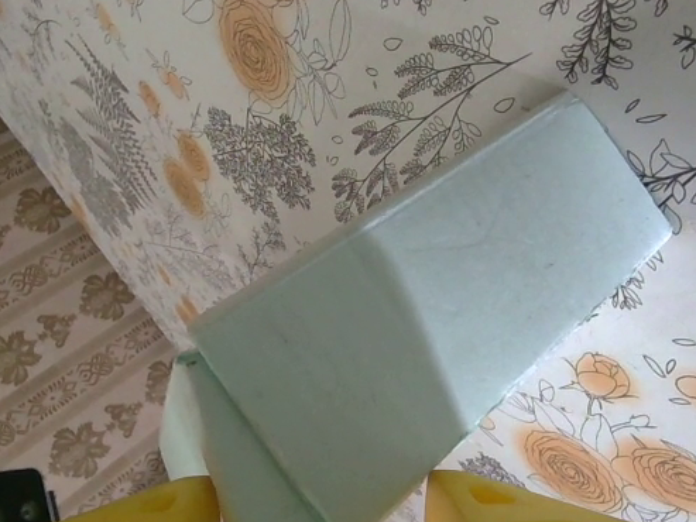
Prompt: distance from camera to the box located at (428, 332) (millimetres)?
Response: Somewhere near 99 mm.

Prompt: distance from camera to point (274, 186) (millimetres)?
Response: Somewhere near 250 mm.

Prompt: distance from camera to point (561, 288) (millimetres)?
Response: Somewhere near 113 mm.

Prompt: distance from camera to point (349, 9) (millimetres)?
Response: Somewhere near 160 mm.

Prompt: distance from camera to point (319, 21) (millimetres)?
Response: Somewhere near 171 mm.

